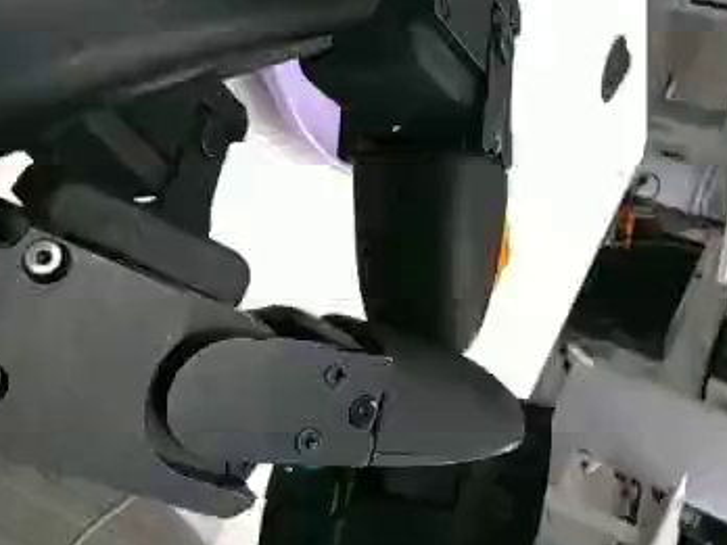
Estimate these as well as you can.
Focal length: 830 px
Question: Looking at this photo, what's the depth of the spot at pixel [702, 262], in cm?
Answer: Maybe 277 centimetres.

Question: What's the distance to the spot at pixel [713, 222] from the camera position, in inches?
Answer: Roughly 111 inches from the viewpoint.

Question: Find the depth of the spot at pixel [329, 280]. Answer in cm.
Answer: It's about 40 centimetres away.

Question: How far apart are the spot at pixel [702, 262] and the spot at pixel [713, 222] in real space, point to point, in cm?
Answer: Around 15 centimetres, point to point.

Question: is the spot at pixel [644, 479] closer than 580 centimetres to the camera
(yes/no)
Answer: Yes.

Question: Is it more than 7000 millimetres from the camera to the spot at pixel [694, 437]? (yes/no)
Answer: No.

